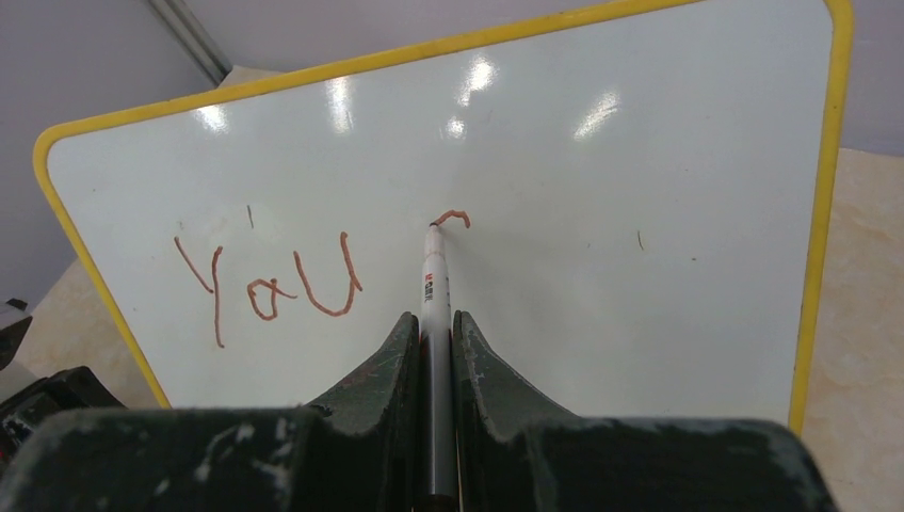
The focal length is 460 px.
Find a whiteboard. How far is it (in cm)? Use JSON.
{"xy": [616, 138], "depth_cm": 17.9}
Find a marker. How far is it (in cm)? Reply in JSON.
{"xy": [437, 360], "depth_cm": 11.5}
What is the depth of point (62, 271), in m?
0.57
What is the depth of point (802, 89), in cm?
16.2
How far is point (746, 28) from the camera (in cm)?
15.7
